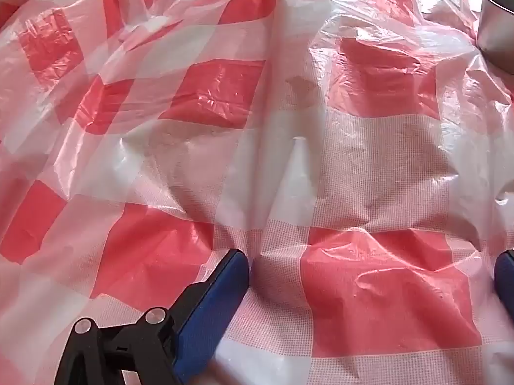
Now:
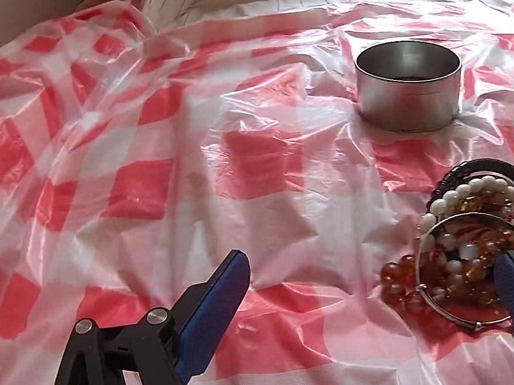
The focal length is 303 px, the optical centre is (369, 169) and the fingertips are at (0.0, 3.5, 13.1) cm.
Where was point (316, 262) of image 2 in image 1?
[453, 207]
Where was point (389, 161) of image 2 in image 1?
out of view
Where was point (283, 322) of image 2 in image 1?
[421, 284]
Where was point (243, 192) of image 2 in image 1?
[364, 107]
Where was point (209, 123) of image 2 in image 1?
[319, 25]
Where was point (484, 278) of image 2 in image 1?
out of view
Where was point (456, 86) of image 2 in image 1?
out of view
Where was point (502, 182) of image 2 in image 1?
out of view
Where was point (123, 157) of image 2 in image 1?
[196, 54]
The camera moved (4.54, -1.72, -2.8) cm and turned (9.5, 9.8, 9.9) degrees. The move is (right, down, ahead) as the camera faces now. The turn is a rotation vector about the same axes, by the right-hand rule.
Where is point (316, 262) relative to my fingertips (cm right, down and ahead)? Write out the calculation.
Match in image 1: (453, 207)
Lens distortion: small
Without the rotation = (453, 207) rotated by (-9.5, -9.8, -9.9) degrees = (411, 246)
Shift in x = 411 - 316 = 95 px
Pixels from centre = 411 - 369 = 42 px
Depth = (focal length × move right - pixels from centre × move ahead) / shift = (303 × 4.54 - 42 × (-2.8)) / 95 = (1375.62 - (-117.6)) / 95 = 1493.22 / 95 = 15.7 cm
Right of the camera ≈ -2.9 cm
Down from the camera ≈ 5.1 cm
From the fingertips = (right, down, depth) - fingertips = (-2.9, 5.1, 15.7) - (0.0, 3.5, 13.1) = (-2.9, 1.6, 2.6) cm
Between the fingers? no
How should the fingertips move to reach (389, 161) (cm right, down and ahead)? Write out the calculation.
Match in image 1: out of view, so can't triangulate
Depth by eye ≈ 21.3 cm
Right of the camera = (x - centre x) × depth / focal length = (389 - 369) × 21.3 / 303 = 1.4 cm
Down from the camera = (y - centre y) × depth / focal length = (161 - 169) × 21.3 / 303 = -0.6 cm
From the fingertips = (right, down, depth) - fingertips = (1.4, -0.6, 21.3) - (0.0, 3.5, 13.1) = (1.4, -4.1, 8.2) cm
Between the fingers? no
